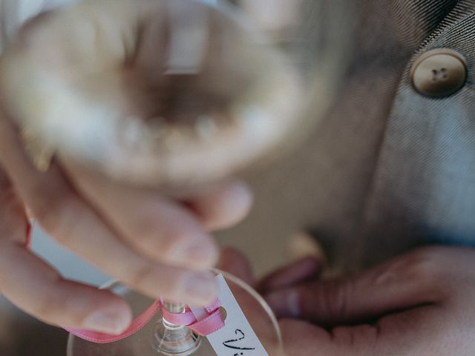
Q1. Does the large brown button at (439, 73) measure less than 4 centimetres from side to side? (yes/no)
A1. yes

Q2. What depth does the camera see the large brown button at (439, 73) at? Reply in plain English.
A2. Roughly 30.8 centimetres from the viewpoint.

